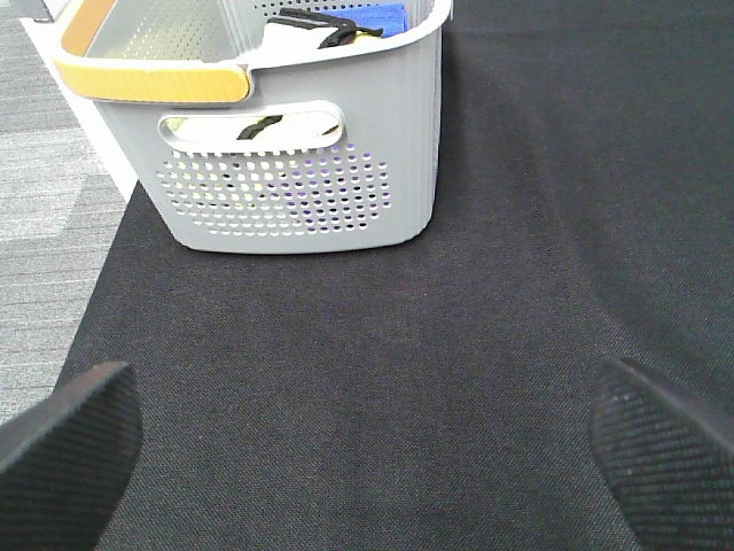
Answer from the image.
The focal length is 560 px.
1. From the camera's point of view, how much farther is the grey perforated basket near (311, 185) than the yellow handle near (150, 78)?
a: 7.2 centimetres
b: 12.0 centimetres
a: 7.2 centimetres
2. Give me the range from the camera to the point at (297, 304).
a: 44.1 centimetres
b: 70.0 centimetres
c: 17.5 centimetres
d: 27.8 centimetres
a: 44.1 centimetres
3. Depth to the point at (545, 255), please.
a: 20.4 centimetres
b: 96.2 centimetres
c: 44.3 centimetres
c: 44.3 centimetres
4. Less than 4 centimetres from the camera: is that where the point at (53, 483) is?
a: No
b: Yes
a: No
